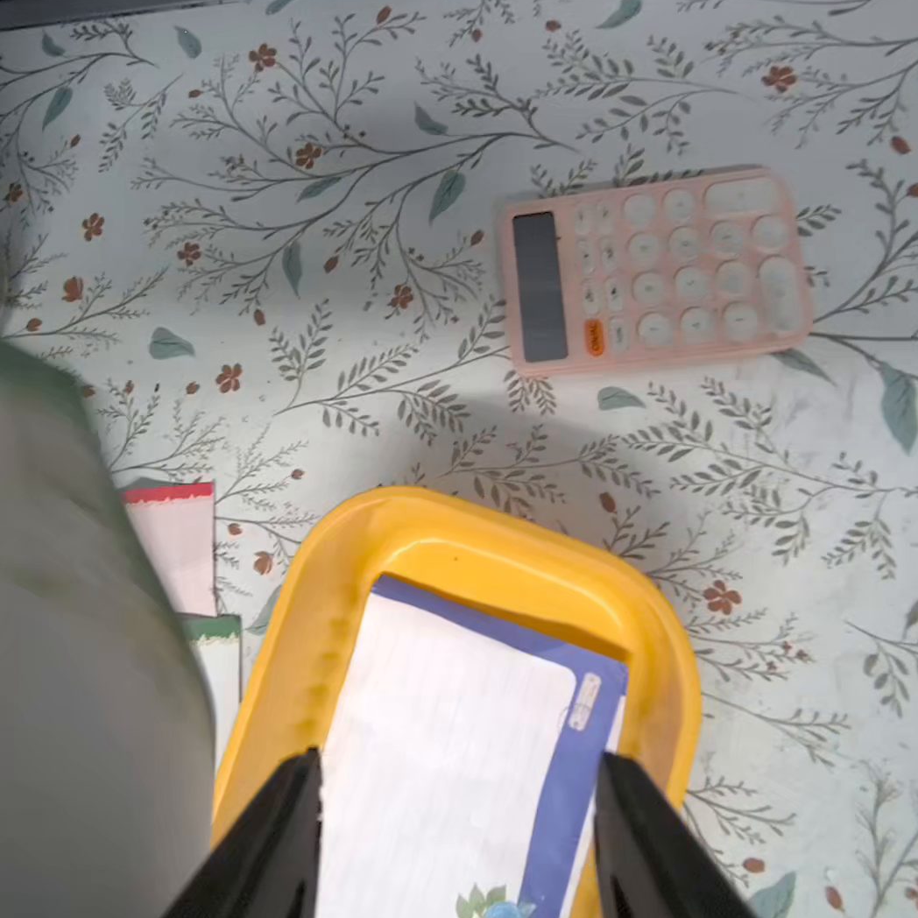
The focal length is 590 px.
Find any sheet and give the pixel. Not visible? Then just say "skip".

[448, 745]

